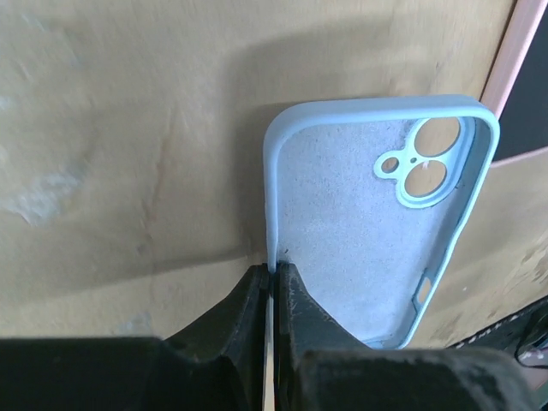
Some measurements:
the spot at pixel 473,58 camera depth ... 150 millimeters.
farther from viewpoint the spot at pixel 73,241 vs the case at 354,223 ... The case at 354,223.
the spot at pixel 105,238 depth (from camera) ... 124 millimeters.
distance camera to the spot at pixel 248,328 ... 86 millimeters.
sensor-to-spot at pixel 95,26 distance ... 91 millimeters.
